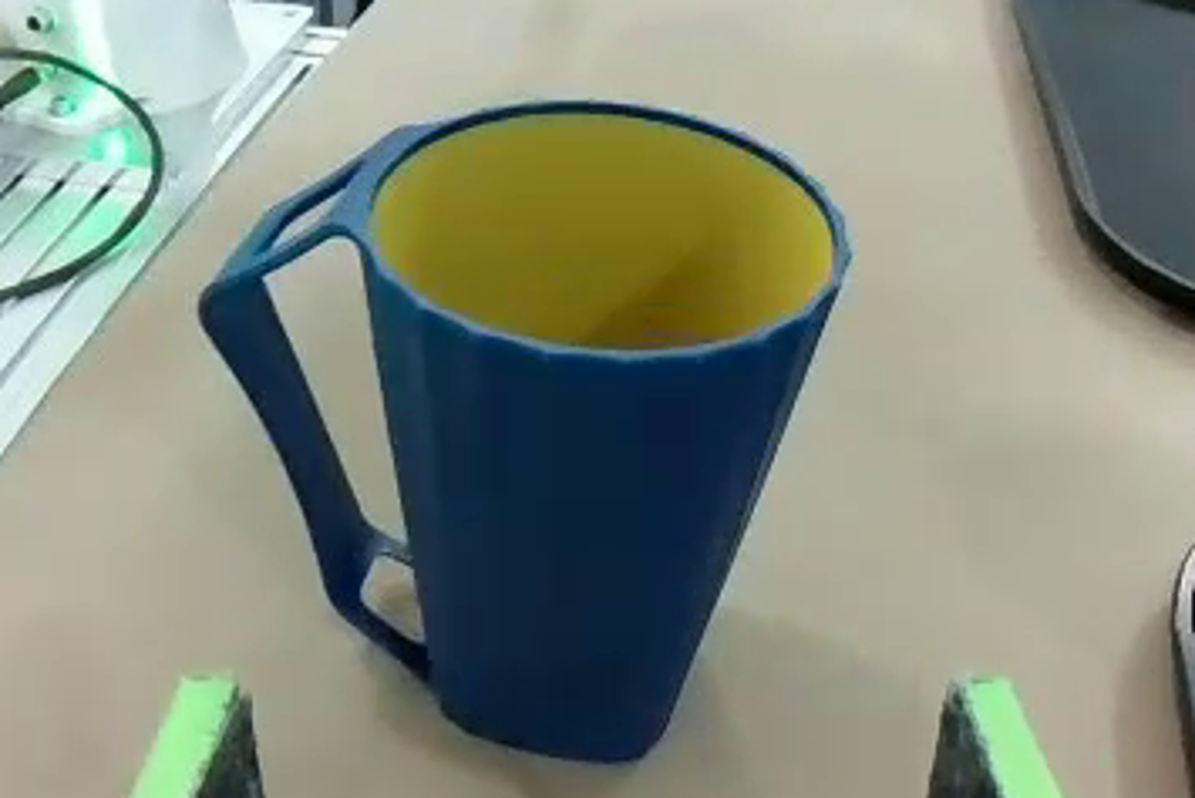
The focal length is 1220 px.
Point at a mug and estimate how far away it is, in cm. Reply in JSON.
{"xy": [600, 284], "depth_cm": 24.0}
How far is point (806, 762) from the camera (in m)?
0.251
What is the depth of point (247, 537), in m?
0.288
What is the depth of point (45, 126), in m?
0.663
